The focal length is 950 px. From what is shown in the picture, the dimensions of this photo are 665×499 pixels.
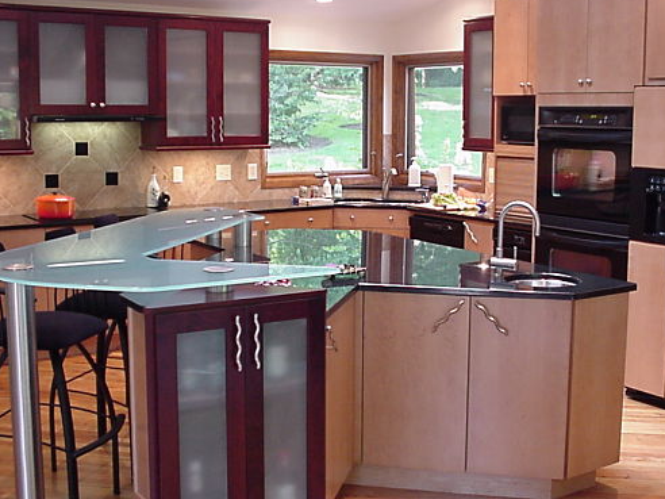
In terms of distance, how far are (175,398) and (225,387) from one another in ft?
0.56

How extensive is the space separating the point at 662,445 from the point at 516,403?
1.19 metres

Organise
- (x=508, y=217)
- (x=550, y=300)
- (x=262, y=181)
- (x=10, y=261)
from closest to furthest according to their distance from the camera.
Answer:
1. (x=10, y=261)
2. (x=550, y=300)
3. (x=508, y=217)
4. (x=262, y=181)

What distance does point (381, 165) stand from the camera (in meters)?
7.94

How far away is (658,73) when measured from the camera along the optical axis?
4.92 meters

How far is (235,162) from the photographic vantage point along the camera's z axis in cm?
726

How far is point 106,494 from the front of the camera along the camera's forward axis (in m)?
4.01

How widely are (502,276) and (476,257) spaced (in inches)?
18.9

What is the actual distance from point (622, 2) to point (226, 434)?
10.8 feet

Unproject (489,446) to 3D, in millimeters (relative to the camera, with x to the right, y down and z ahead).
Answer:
(643, 806, 3888)

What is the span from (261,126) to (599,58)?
2689 mm

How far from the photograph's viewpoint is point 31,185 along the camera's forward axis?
21.2 feet

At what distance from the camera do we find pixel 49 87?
6.10m

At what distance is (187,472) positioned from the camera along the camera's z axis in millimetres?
3208

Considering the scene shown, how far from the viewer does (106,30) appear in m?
6.25

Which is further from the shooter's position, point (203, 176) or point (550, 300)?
point (203, 176)

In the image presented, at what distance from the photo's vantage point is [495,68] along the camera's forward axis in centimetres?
618

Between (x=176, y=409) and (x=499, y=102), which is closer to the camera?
(x=176, y=409)

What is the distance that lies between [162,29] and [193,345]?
12.6ft

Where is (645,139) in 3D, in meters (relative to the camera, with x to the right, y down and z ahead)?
(1.66, -0.58, 5.00)

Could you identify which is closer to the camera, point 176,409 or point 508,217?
point 176,409

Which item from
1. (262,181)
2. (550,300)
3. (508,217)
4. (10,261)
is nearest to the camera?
(10,261)

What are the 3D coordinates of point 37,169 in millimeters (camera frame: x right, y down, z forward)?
(-1996, -540, 6457)
